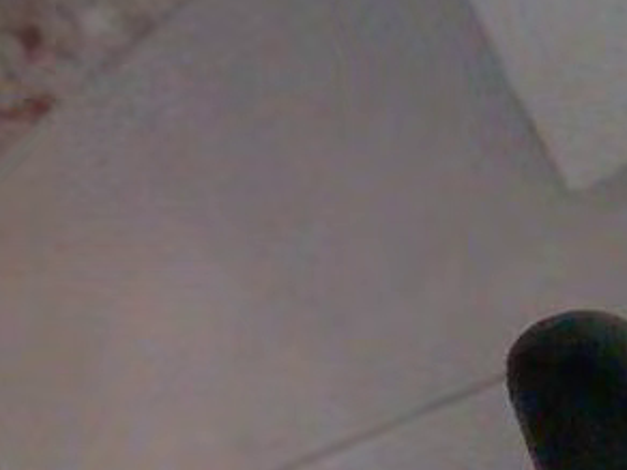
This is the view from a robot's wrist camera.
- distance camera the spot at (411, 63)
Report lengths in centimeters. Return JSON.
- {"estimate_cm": 66.8}
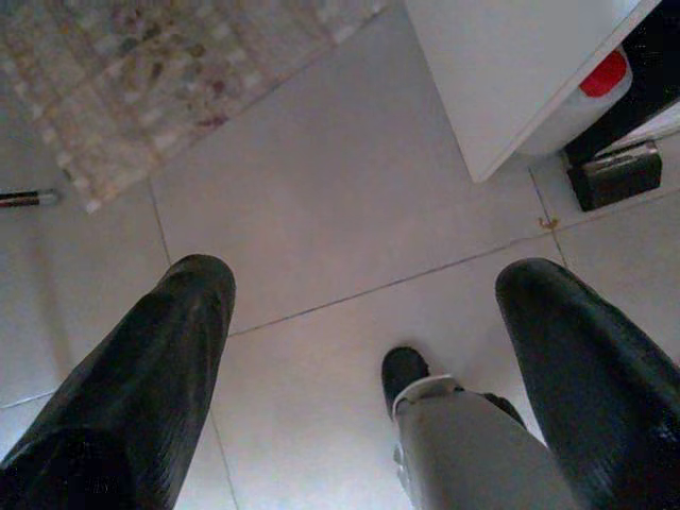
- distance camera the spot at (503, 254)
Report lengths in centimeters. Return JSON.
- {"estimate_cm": 61.3}
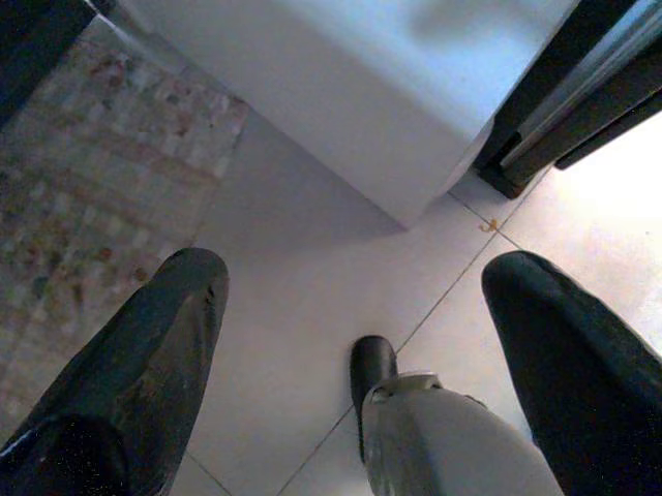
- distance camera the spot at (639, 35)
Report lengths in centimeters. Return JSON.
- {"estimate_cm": 28.3}
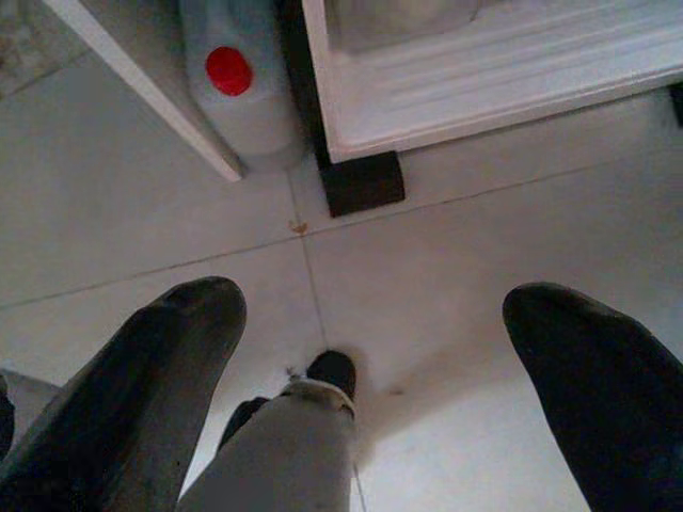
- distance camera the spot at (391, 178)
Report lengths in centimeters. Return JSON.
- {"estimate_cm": 56.5}
